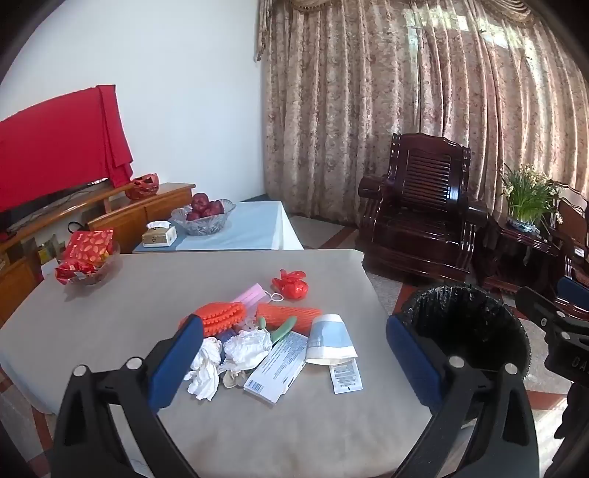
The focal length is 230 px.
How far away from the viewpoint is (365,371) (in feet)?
1.056

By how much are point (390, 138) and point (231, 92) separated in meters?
1.705

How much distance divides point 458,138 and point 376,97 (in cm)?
83.2

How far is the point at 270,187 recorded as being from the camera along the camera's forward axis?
272.3 cm

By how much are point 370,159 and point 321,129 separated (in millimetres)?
598

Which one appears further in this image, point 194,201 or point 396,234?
point 396,234

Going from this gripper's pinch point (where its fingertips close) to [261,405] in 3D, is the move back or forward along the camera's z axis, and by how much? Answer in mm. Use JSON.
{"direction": "forward", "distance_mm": 143}

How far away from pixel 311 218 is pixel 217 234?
1.745 m

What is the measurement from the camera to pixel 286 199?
101.45 inches

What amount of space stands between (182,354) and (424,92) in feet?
7.280

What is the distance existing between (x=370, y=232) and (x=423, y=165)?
83.1 cm

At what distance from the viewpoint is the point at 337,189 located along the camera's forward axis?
220.7 centimetres

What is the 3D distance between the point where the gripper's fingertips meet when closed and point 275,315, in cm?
29.1

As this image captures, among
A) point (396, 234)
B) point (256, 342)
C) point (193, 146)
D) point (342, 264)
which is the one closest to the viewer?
point (256, 342)

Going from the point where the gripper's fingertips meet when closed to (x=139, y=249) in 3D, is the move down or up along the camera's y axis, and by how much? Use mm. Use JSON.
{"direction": "up", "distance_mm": 36}

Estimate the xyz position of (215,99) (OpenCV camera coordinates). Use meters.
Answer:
(-0.796, -1.517, 1.805)

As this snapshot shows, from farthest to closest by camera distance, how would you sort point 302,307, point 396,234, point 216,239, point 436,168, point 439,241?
point 436,168 > point 396,234 > point 439,241 > point 216,239 > point 302,307

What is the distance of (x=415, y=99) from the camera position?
145.5cm

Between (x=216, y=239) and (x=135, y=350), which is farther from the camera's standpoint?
(x=216, y=239)

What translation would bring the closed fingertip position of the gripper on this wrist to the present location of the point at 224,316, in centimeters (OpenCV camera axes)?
(-11.1, 7.1, 20.7)

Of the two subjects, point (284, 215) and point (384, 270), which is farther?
point (384, 270)

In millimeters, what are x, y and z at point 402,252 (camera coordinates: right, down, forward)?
(670, 11, 1296)

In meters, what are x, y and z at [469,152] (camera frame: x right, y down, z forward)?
(1.375, -0.773, 1.258)

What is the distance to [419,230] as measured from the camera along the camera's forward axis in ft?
4.142

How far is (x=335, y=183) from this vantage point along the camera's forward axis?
7.197 feet

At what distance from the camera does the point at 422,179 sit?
157.4 cm

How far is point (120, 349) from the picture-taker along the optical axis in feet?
1.068
